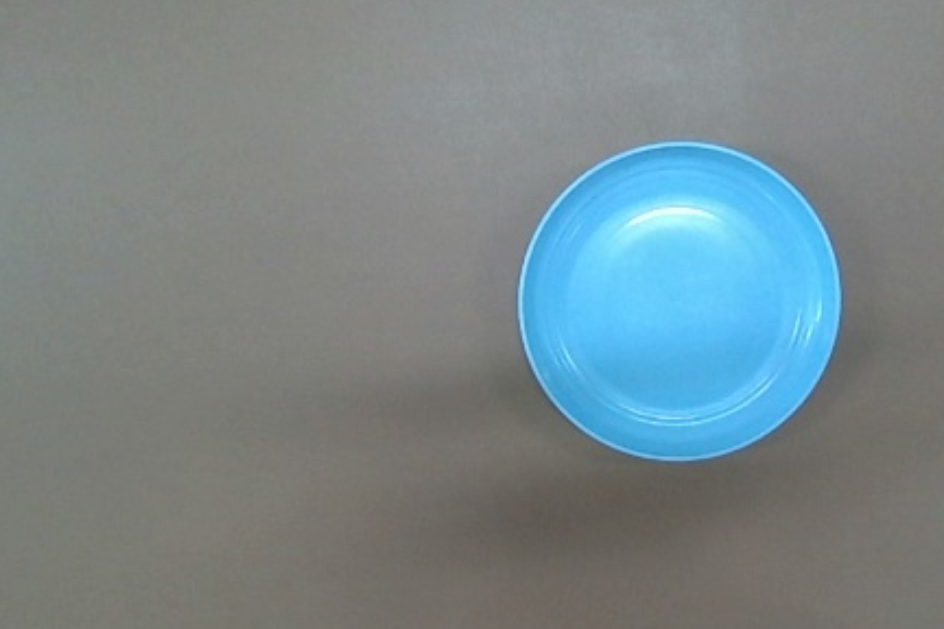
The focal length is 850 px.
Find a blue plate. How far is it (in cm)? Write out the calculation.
Pixel: (680, 295)
Edges: (518, 301), (840, 301)
Apparent size = 840 - 518 = 322 px
Actual size: about 19.6 cm
Distance from the camera = focal length * actual size / apparent size = 850 * 19.6 / 322 = 51.7 cm
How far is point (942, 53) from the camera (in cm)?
50.9
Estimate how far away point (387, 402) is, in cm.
56.1
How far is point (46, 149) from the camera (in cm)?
52.8
